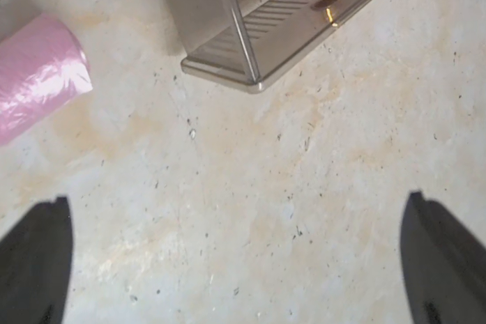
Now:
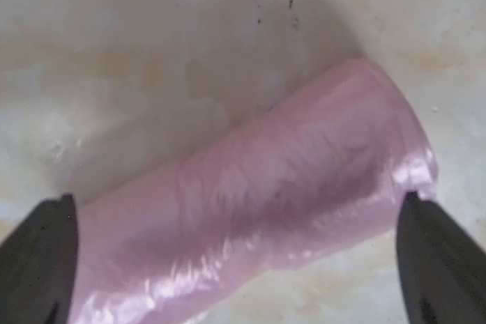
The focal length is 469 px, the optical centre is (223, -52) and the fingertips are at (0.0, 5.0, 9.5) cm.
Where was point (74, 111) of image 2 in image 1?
out of view
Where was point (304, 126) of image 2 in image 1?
[7, 52]
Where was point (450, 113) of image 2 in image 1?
[104, 51]
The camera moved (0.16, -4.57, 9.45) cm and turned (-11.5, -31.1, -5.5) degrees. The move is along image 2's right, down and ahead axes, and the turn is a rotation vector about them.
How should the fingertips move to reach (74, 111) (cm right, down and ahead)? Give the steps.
In image 1: out of view, so can't triangulate
Depth ≈ 12.8 cm
Right of the camera ≈ -4.1 cm
Down from the camera ≈ 4.2 cm
Offset = (right, down, depth) - fingertips = (-4.1, 4.2, 12.8) - (0.0, 5.0, 9.5) = (-4.1, -0.8, 3.3) cm
Between the fingers? no
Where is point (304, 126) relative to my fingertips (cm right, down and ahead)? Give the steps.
In image 1: (7, 52)
Lens distortion: small
With the camera's turn undone = (7, 52) rotated by (11.5, 31.1, 5.5) degrees = (274, -58)
Disparity in y = -58 - 126 = -184 px
Pixels from centre = -58 - (-52) = -6 px
Depth = (focal length × move down - pixels from centre × move ahead) / disparity = (469 × (-4.57) - (-6) × 9.45) / (-184) = (-2143.33 - (-56.7)) / (-184) = -2086.63 / (-184) = 11.3 cm
Right of the camera ≈ 1.9 cm
Down from the camera ≈ 4.0 cm
Offset = (right, down, depth) - fingertips = (1.9, 4.0, 11.3) - (0.0, 5.0, 9.5) = (1.9, -1.0, 1.8) cm
Between the fingers? no
